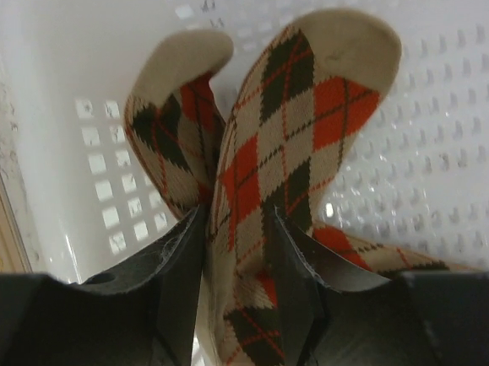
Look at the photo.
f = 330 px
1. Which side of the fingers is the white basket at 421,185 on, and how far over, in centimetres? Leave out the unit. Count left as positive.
-10.9
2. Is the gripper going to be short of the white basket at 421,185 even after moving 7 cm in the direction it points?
no
